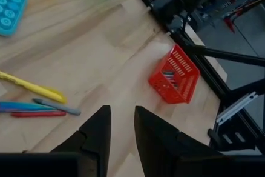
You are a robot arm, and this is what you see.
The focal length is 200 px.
Depth-wise, along the approach, the yellow stick at 25,84 lies in front of the fingers by 8.1 in.
With the gripper as reference, the yellow stick at 25,84 sits to the left.
